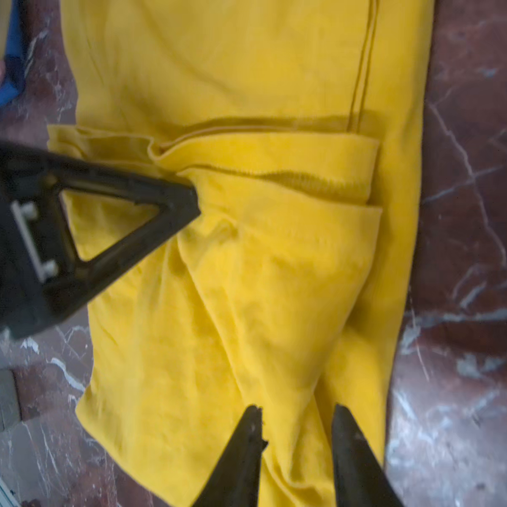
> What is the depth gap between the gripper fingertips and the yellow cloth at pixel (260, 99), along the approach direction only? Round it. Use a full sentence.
Along the gripper's pointing direction, the yellow cloth at pixel (260, 99) lies ahead of the fingertips by 0.09 meters.
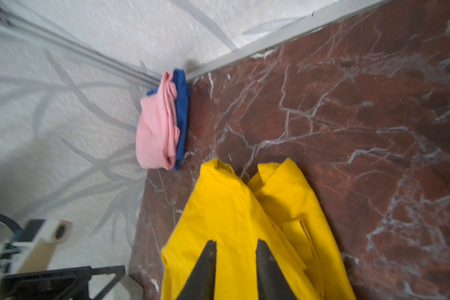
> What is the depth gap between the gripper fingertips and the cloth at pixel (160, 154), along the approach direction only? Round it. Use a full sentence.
Along the gripper's pointing direction, the cloth at pixel (160, 154) lies ahead of the fingertips by 0.28 meters.
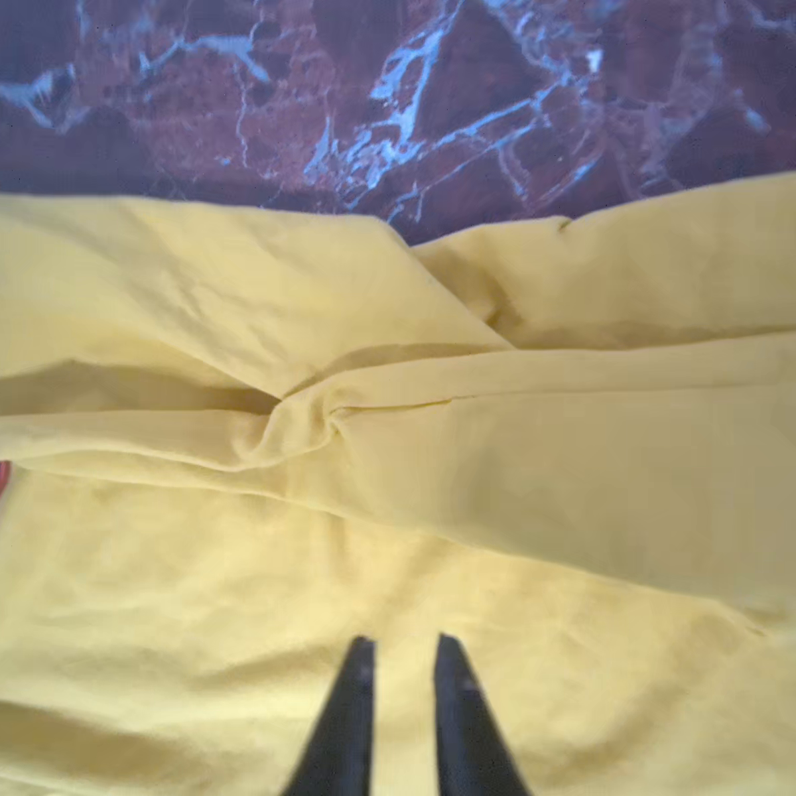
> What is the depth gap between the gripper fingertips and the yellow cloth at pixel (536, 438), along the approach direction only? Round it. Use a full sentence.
Along the gripper's pointing direction, the yellow cloth at pixel (536, 438) lies ahead of the fingertips by 0.05 meters.
